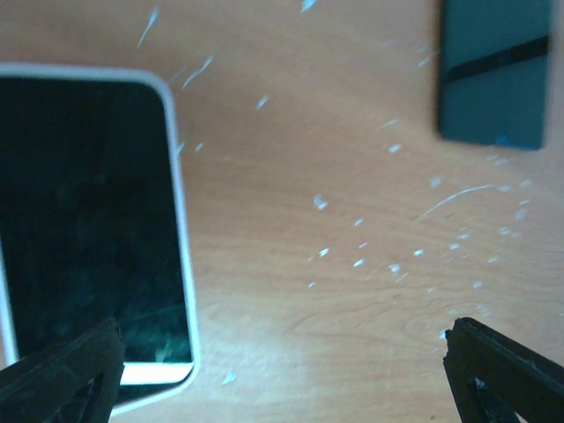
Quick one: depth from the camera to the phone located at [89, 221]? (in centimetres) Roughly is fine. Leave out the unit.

15

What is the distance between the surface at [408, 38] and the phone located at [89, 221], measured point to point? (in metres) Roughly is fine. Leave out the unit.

0.24

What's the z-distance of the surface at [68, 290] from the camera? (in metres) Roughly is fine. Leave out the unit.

0.15

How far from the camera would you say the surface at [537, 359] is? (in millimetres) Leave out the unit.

68

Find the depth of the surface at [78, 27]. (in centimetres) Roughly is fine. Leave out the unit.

15

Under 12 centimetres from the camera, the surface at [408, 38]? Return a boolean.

False

